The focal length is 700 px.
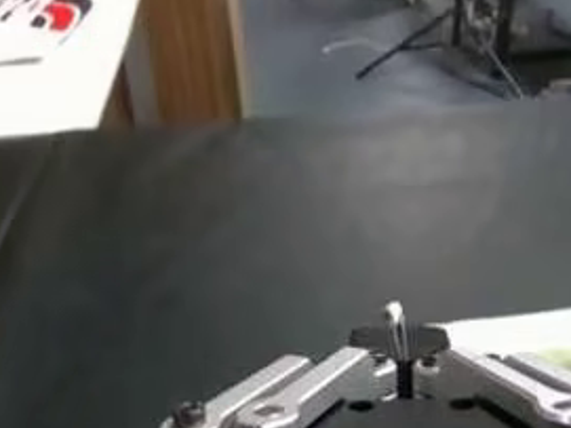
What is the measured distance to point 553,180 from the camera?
19.86 inches

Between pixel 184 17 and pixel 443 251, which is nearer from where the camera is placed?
pixel 443 251

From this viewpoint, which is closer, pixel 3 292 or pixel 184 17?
pixel 3 292

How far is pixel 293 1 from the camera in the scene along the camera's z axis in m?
3.226

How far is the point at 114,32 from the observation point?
82.9 centimetres

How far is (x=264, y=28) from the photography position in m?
2.968

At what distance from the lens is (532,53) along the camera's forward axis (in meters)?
2.512

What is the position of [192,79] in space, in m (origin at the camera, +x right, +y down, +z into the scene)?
(-0.147, -0.220, 1.139)

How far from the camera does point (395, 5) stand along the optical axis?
3103 mm

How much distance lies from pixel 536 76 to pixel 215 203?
2.177m

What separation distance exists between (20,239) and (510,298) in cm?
32.4

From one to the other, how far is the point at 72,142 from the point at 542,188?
14.87 inches

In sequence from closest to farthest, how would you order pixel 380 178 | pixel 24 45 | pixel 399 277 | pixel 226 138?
1. pixel 399 277
2. pixel 380 178
3. pixel 226 138
4. pixel 24 45

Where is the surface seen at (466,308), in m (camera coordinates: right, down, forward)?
(0.108, 0.056, 0.405)

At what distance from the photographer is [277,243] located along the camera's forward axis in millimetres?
468

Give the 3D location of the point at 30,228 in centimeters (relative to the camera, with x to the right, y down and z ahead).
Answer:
(-17.3, 0.9, 50.0)

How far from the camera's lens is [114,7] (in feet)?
2.904

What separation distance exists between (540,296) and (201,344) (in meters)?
0.202

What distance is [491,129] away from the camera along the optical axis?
566 millimetres

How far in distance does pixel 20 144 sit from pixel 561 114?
1.503ft

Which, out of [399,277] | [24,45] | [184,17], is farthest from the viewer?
[184,17]

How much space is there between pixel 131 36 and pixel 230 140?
61.0cm

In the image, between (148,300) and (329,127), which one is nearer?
(148,300)
